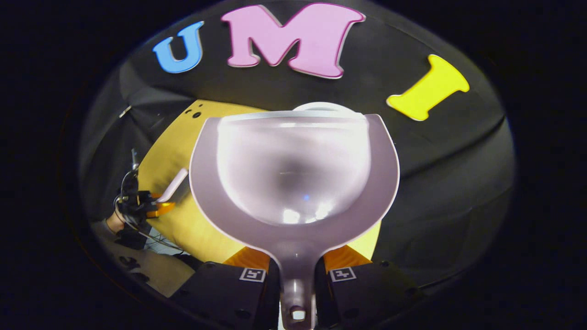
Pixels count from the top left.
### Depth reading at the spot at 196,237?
approximately 0.360 meters

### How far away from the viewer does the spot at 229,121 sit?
approximately 0.159 meters

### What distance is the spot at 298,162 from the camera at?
approximately 0.162 meters

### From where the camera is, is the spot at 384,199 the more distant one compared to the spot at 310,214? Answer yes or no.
no

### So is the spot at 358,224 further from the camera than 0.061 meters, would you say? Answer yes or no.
yes

